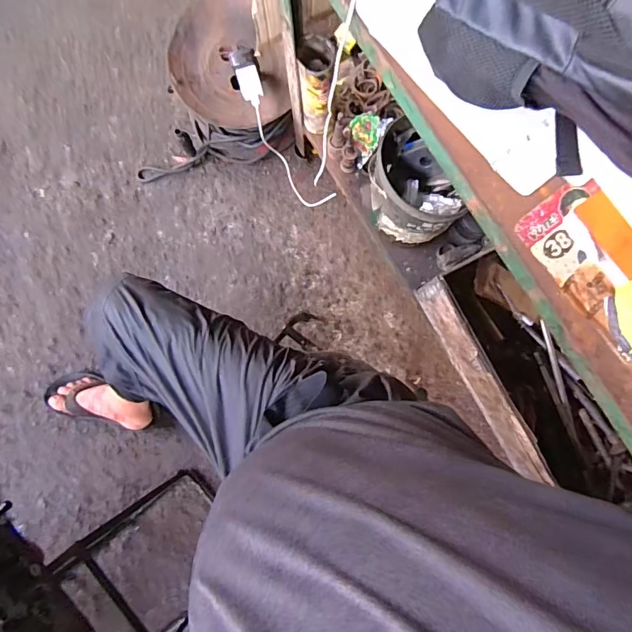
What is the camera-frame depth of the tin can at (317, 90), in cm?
79.3
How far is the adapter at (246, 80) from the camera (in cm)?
85.7
